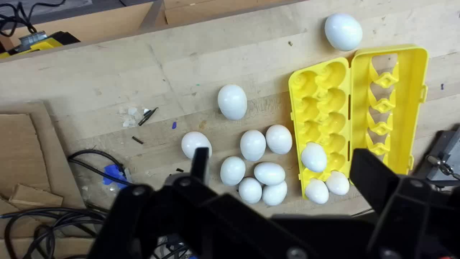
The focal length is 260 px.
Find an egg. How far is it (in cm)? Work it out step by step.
Position in the image: (337, 183)
Endpoints: (329, 177), (348, 190)
Size in the image = sqrt((348 - 329)^2 + (190 - 177)^2) = 23 px
Real size ≈ 4.6 cm
Distance = focal length * real size / size in the image = 260 * 4.6 / 23 = 52.0 cm
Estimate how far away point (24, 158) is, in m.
0.41
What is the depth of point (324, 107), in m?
0.47
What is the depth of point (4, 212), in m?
0.43
